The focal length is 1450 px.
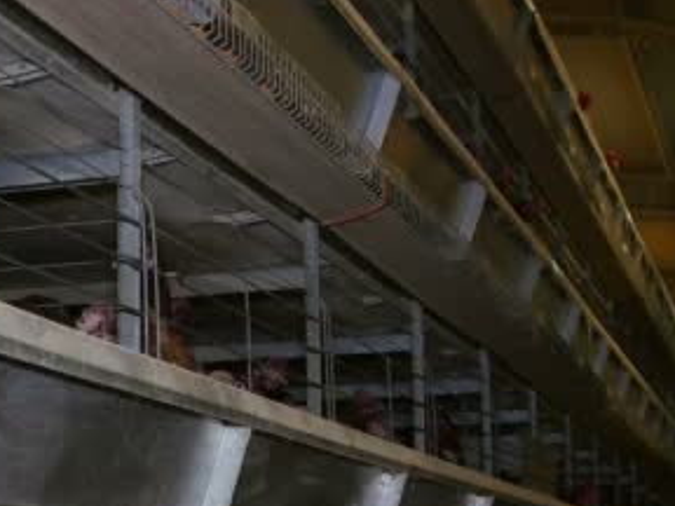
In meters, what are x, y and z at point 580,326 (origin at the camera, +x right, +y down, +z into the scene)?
(1.48, 0.45, 9.02)

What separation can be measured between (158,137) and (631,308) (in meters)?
9.20

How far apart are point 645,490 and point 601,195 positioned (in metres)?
6.56

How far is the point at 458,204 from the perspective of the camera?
616 cm

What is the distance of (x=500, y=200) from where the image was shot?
659 cm

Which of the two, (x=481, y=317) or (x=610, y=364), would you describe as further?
(x=610, y=364)

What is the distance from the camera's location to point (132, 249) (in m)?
3.23

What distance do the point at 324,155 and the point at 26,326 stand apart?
1.82 m

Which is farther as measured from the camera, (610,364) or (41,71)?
(610,364)

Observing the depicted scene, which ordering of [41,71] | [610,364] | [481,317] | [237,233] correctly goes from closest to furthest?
[41,71] → [237,233] → [481,317] → [610,364]

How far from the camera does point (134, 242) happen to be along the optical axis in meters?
3.24

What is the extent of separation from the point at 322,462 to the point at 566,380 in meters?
5.12

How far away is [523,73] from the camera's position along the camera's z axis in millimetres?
7380

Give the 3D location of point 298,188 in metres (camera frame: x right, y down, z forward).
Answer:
(-0.12, -0.19, 4.41)

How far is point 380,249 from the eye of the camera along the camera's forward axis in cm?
531

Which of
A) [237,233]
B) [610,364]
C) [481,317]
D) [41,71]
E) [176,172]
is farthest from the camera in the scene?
[610,364]

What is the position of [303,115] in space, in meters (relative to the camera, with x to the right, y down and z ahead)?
(-0.09, -0.36, 3.89)

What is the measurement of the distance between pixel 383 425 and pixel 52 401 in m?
3.81

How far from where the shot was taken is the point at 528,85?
7.48m

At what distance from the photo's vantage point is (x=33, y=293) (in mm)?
5583

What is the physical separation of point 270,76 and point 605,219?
6.84 m

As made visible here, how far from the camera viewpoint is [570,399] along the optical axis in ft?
32.2

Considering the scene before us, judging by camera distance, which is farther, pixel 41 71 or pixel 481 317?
pixel 481 317
